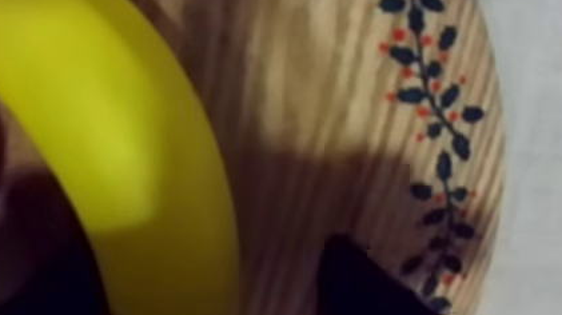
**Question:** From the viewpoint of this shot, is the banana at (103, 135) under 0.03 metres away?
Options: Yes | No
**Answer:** No

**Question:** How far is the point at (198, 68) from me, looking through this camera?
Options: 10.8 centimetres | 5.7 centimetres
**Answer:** 10.8 centimetres

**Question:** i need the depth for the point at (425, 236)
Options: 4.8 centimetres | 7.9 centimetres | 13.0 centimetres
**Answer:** 13.0 centimetres

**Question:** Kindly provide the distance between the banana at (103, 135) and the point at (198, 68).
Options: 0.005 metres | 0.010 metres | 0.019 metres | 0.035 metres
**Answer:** 0.035 metres

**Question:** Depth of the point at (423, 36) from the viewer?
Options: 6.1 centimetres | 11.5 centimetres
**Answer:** 11.5 centimetres

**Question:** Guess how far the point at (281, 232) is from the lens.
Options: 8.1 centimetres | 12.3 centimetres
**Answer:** 12.3 centimetres

